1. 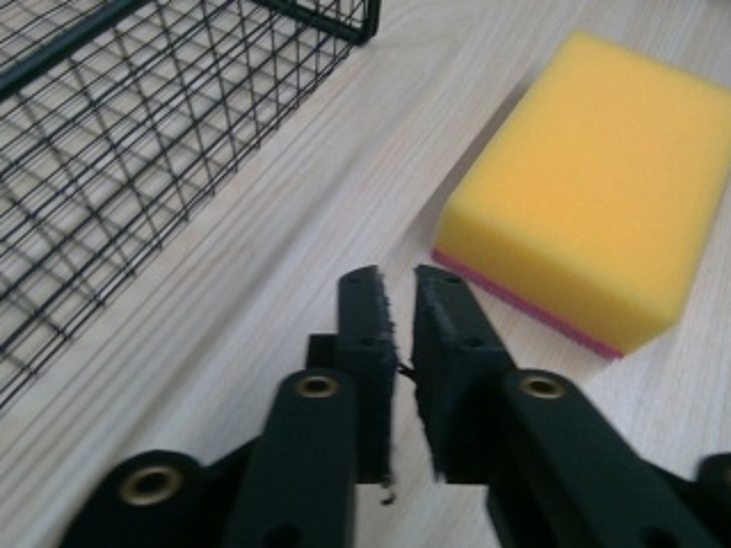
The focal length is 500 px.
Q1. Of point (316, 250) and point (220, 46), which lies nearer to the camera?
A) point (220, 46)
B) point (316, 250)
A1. B

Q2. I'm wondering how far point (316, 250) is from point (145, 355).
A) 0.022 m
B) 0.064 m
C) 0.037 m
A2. B

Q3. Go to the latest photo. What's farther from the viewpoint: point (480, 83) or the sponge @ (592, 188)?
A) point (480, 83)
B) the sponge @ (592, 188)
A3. A

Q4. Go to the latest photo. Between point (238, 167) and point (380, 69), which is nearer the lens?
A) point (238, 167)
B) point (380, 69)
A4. A

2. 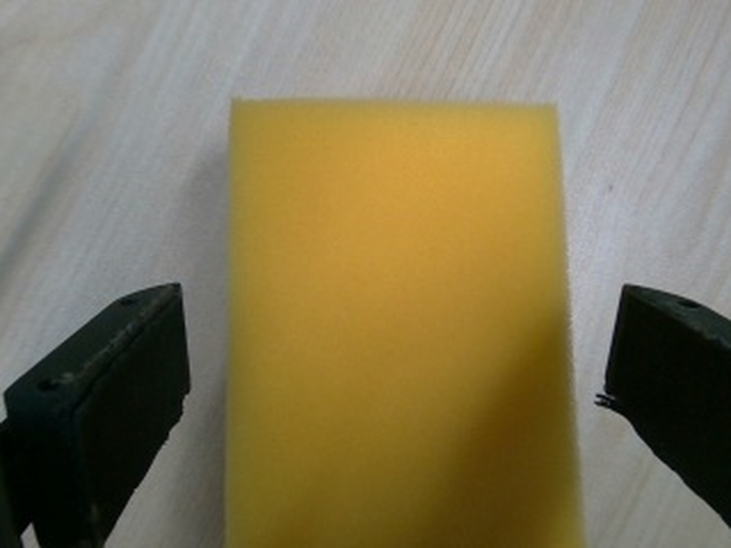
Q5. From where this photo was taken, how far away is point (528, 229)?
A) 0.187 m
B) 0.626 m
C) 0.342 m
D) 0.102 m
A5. D

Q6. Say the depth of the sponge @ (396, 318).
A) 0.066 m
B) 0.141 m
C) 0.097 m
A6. C

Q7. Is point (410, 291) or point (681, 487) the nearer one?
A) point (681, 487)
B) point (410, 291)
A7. B

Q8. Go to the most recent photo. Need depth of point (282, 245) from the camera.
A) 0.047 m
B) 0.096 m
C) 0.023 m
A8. B

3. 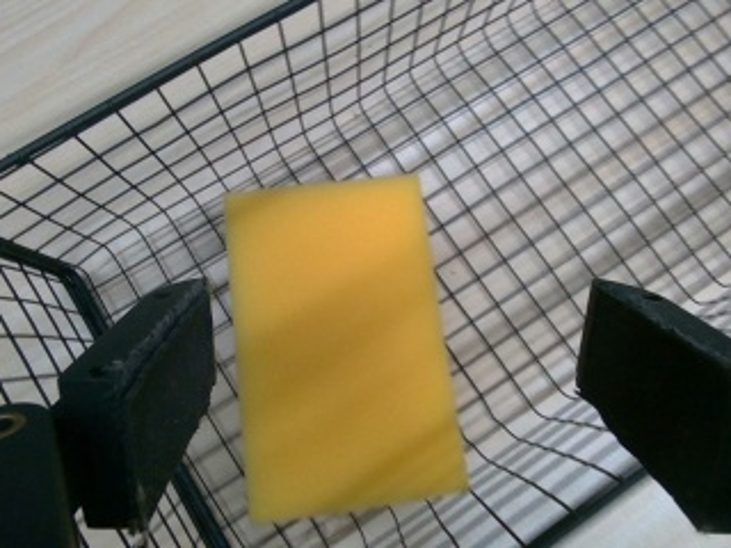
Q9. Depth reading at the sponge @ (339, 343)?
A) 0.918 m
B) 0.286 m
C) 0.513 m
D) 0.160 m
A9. D

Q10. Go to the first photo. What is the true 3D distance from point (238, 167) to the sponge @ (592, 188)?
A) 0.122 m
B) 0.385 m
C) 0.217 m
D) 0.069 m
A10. A

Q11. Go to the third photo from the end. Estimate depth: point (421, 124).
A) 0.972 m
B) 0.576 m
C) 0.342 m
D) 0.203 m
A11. D

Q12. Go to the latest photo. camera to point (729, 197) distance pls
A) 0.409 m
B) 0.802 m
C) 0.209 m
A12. C

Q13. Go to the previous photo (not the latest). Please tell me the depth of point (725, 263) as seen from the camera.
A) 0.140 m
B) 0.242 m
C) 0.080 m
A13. A

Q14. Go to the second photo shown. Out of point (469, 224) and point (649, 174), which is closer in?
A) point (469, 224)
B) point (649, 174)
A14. A

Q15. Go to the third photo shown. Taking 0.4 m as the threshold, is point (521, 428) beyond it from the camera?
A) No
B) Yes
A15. A

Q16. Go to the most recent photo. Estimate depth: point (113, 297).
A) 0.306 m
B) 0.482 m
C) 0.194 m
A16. C

